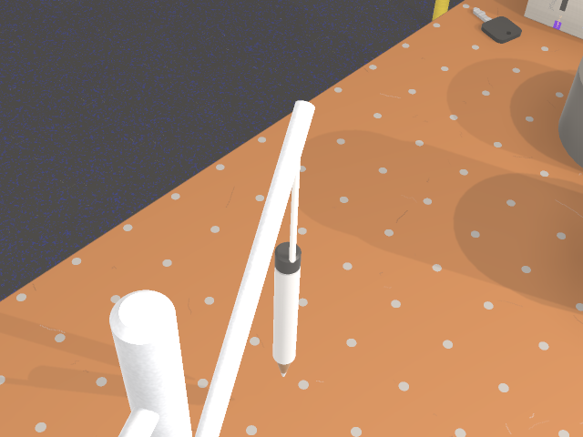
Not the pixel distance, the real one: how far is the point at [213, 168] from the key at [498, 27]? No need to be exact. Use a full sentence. The distance of the point at [213, 168] from the key at [498, 27] is about 0.25 m.
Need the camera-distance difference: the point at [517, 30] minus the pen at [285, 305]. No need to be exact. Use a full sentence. The additional distance from the camera to the point at [517, 30], beyond the pen at [285, 305], is 0.28 m.
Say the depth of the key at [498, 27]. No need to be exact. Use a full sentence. As far as I can tell, the key at [498, 27] is 0.62 m from the camera.
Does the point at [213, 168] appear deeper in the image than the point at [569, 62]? No.
